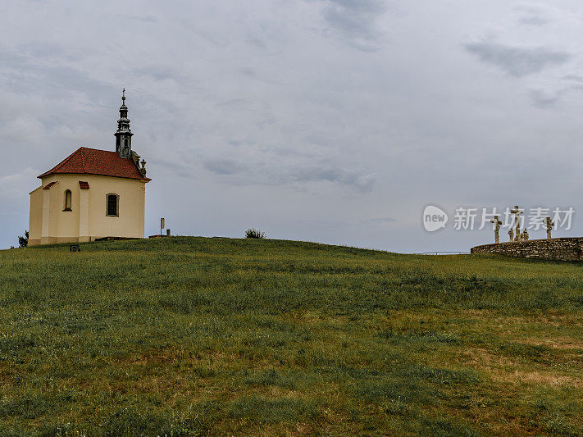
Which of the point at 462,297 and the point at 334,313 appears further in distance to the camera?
the point at 462,297

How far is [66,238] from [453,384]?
40.2m

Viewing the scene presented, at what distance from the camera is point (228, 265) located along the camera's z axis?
24567mm

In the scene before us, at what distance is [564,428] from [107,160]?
45.0 metres

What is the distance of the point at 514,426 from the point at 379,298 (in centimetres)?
1025

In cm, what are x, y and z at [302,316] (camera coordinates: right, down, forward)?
(37, 321, 1560)

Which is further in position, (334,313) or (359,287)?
(359,287)

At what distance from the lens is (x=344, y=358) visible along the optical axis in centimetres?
1101

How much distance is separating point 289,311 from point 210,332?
12.7 ft

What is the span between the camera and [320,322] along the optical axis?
1477cm

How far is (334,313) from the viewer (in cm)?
1597

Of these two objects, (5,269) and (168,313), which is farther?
(5,269)

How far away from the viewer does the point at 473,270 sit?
2594 centimetres

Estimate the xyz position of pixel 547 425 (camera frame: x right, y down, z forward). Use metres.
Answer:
(4.06, 3.29, 7.65)

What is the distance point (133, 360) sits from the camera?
10614 mm

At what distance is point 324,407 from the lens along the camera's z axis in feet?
26.8

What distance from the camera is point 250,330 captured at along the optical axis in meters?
13.3

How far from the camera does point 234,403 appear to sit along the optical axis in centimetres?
819

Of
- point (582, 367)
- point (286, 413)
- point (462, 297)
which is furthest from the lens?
point (462, 297)

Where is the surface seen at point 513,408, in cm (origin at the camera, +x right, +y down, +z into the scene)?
(385, 330, 836)

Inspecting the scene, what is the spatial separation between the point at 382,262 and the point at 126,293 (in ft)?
51.3

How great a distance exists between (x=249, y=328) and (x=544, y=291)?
12772mm

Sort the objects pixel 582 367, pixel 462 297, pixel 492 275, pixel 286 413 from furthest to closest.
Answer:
1. pixel 492 275
2. pixel 462 297
3. pixel 582 367
4. pixel 286 413
